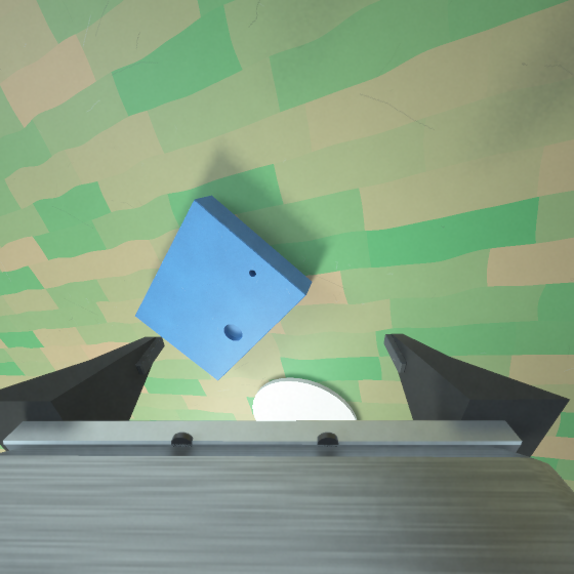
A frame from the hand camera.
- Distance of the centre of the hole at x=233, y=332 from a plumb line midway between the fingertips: 6.1 centimetres
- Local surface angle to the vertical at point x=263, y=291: 90°
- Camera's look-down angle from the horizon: 60°
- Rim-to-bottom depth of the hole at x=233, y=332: 0.4 centimetres
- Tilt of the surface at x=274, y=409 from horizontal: 0°
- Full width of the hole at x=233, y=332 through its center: 1.4 centimetres
